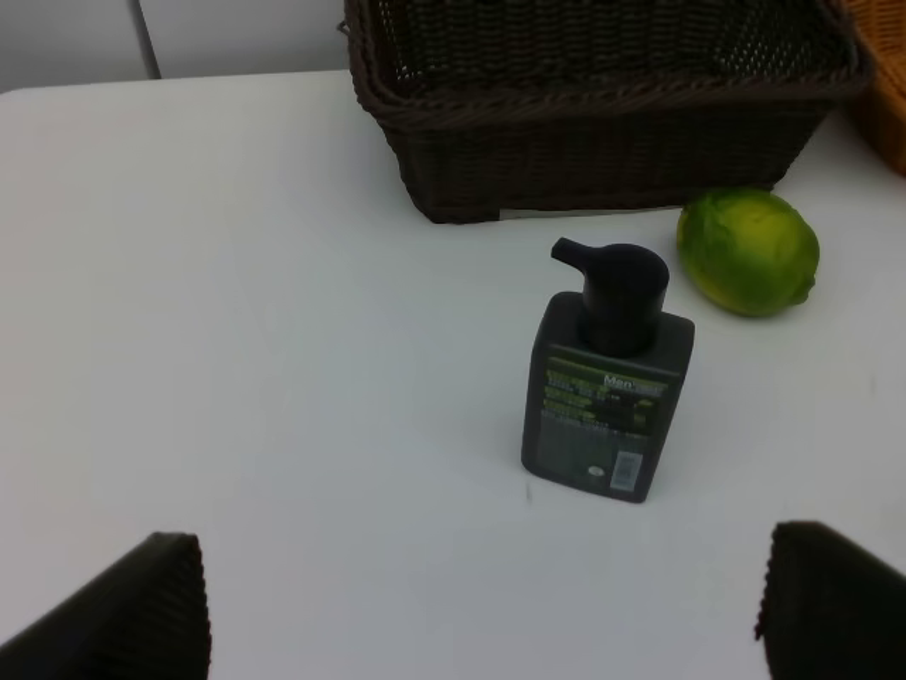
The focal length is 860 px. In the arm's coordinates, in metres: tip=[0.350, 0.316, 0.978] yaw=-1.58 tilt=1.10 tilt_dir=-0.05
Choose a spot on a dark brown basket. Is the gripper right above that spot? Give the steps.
Dark brown basket: at (530, 105)
Going straight down, the gripper lands: below the picture
Gap right in the picture ~ 0.048 m
Gap up in the picture ~ 0.334 m
Picture right, in the arm's axes = (cos(yaw), sin(yaw)) = (cos(-1.58), sin(-1.58)) = (-0.009, -1.000)
Picture up, in the arm's axes = (-sin(yaw), cos(yaw)) = (1.000, -0.009)
Move = gap right * picture right + gap up * picture up = 0.048 * (-0.009, -1.000) + 0.334 * (1.000, -0.009) = (0.334, -0.051) m
Target = tip + move = (0.350, 0.316) + (0.334, -0.051) = (0.684, 0.265) m
Distance to move = sqrt(0.334**2 + (-0.051)**2) = 0.338 m
Lined up (within 0.02 m)? 0.338 >= 0.02, so no
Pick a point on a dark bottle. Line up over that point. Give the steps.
Dark bottle: at (612, 354)
Going straight down, the gripper lands: below the picture
Gap right in the picture ~ 0.071 m
Gap up in the picture ~ 0.163 m
Picture right, in the arm's axes = (cos(yaw), sin(yaw)) = (cos(-1.58), sin(-1.58)) = (-0.009, -1.000)
Picture up, in the arm's axes = (-sin(yaw), cos(yaw)) = (1.000, -0.009)
Move = gap right * picture right + gap up * picture up = 0.071 * (-0.009, -1.000) + 0.163 * (1.000, -0.009) = (0.162, -0.072) m
Target = tip + move = (0.350, 0.316) + (0.162, -0.072) = (0.512, 0.244) m
Distance to move = sqrt(0.162**2 + (-0.072)**2) = 0.177 m
Already lined up (within 0.02 m)? 0.177 >= 0.02, so no
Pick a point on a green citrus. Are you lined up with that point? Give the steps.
Green citrus: at (750, 251)
Going straight down, the gripper lands: below the picture
Gap right in the picture ~ 0.169 m
Gap up in the picture ~ 0.277 m
Picture right, in the arm's axes = (cos(yaw), sin(yaw)) = (cos(-1.58), sin(-1.58)) = (-0.009, -1.000)
Picture up, in the arm's axes = (-sin(yaw), cos(yaw)) = (1.000, -0.009)
Move = gap right * picture right + gap up * picture up = 0.169 * (-0.009, -1.000) + 0.277 * (1.000, -0.009) = (0.275, -0.171) m
Target = tip + move = (0.350, 0.316) + (0.275, -0.171) = (0.625, 0.145) m
Distance to move = sqrt(0.275**2 + (-0.171)**2) = 0.324 m
Lined up (within 0.02 m)? 0.324 >= 0.02, so no
